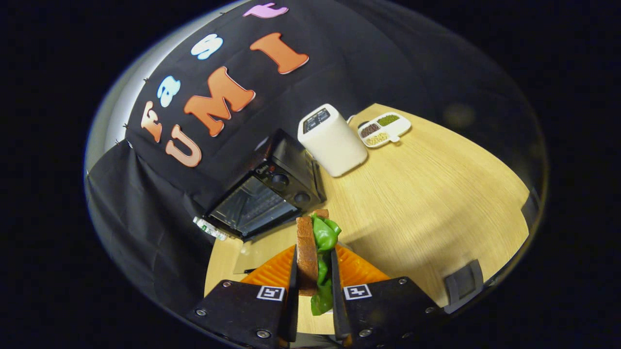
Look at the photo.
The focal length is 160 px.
Tell me how far into the scene the white tray at [384, 128] sits, measured from the camera.
Answer: I'd estimate 40.4 cm.
What's the camera-distance offset of the black oven at [264, 194] beyond the surface at [372, 169]?
Answer: Roughly 17.4 cm.
Looking at this photo, what's the depth of the table at [427, 194]?
Answer: Somewhere near 22.3 cm.
Depth reading at the surface at [189, 228]?
Answer: The surface at [189, 228] sits about 87.7 cm away.
Distance between the table at [427, 194] and the surface at [190, 115] please
Answer: It comes to 101.0 cm.
